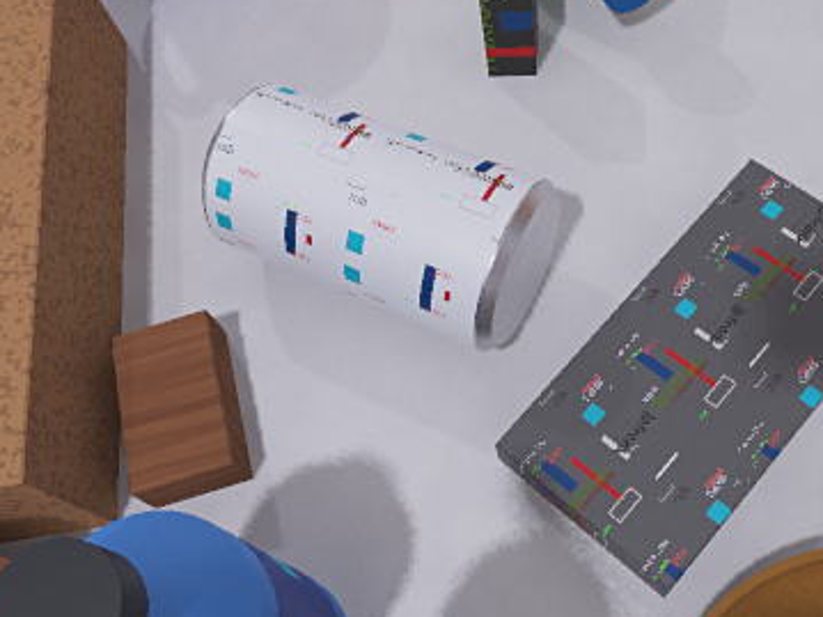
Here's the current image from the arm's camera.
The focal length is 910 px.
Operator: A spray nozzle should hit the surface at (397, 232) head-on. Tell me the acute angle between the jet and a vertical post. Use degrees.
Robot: 31 degrees.
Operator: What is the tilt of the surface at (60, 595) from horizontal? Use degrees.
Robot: 0 degrees.
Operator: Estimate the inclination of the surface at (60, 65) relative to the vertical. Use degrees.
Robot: 1 degree.
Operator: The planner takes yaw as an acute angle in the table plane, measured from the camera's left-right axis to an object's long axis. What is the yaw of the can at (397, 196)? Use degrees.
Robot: 28 degrees.
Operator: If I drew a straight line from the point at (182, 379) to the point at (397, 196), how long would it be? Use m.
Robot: 0.108 metres.
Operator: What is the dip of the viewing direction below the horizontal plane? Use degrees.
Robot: 63 degrees.
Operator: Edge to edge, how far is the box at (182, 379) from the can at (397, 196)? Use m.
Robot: 0.027 metres.
